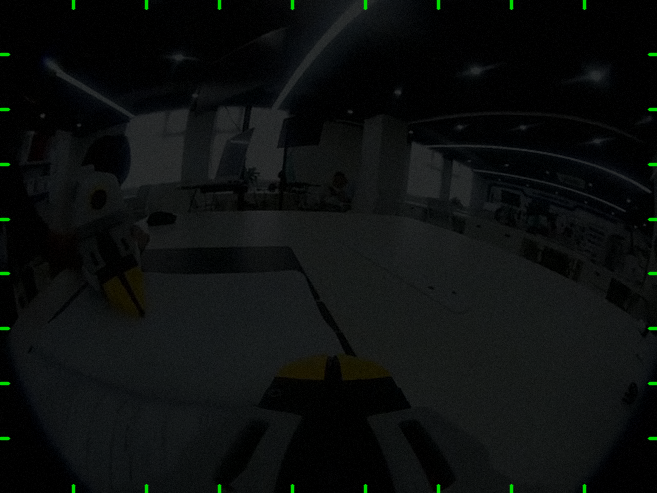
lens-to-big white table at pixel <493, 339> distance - 6.2 inches.
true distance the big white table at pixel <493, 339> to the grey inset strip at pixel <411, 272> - 6.8 inches.
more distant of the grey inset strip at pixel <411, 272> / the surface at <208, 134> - The surface at <208, 134>.
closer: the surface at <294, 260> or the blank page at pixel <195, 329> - The blank page at pixel <195, 329>.
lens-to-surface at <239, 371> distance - 4.4 inches.
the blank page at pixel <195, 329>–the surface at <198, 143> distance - 191.2 inches.
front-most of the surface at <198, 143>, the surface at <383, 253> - The surface at <383, 253>.
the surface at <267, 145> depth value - 155.7 inches.
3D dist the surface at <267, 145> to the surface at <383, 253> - 175.0 inches.
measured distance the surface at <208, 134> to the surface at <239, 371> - 194.0 inches.
